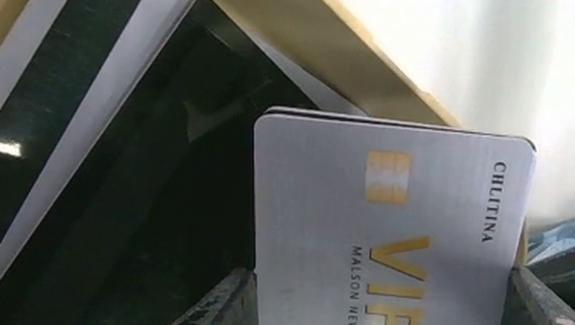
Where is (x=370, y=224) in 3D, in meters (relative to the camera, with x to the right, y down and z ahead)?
(0.017, 0.013, 0.134)

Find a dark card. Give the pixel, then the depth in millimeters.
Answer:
(146, 184), 157 millimeters

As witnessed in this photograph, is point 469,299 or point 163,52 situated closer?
point 469,299

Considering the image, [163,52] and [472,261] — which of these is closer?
[472,261]

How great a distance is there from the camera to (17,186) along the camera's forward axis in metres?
0.141

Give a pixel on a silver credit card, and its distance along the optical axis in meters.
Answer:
(384, 245), 0.135 meters

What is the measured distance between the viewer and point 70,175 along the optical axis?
147mm

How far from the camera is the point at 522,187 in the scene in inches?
4.96

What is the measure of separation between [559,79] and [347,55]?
169 mm

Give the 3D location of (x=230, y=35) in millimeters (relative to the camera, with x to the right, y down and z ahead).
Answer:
(-13, -30, 165)

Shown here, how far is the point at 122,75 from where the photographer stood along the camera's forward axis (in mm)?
152

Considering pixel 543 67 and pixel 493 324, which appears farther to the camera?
pixel 543 67

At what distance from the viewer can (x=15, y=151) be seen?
0.461ft

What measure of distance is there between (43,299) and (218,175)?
48mm

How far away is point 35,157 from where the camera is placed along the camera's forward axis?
143 millimetres

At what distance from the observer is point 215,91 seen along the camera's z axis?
164 millimetres

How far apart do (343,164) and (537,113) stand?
0.182 meters

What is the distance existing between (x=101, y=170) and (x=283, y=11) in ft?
0.178

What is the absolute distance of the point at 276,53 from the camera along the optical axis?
6.85 inches
